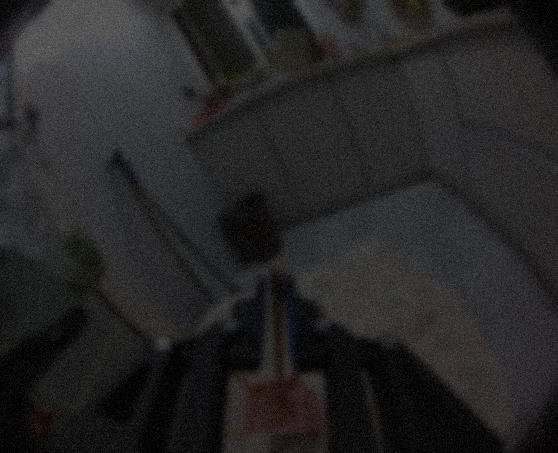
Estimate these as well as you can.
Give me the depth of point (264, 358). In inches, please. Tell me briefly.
About 13.9 in.
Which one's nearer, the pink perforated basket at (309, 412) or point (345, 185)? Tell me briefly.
The pink perforated basket at (309, 412), by the look of it.
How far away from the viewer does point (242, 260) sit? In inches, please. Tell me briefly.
It's 47.9 in away.
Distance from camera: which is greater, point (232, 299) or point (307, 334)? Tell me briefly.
It would be point (232, 299).
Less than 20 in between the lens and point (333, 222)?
No
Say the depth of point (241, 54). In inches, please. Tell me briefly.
The depth is 50.3 in.
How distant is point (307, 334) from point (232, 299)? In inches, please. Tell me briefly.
About 20.4 in apart.
